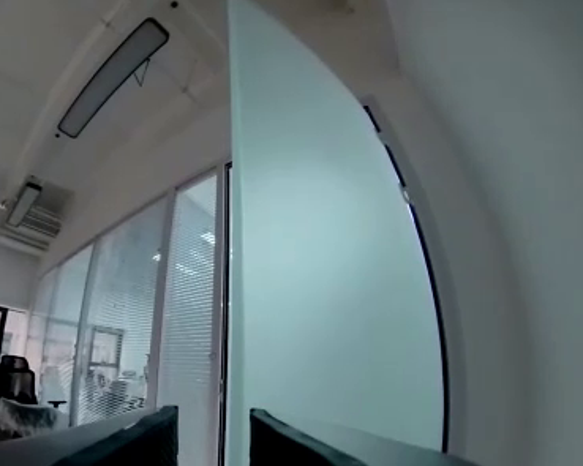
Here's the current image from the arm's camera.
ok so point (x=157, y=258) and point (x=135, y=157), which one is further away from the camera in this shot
point (x=135, y=157)
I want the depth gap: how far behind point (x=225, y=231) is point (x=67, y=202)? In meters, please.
1.59
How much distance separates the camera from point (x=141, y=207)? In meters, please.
1.70
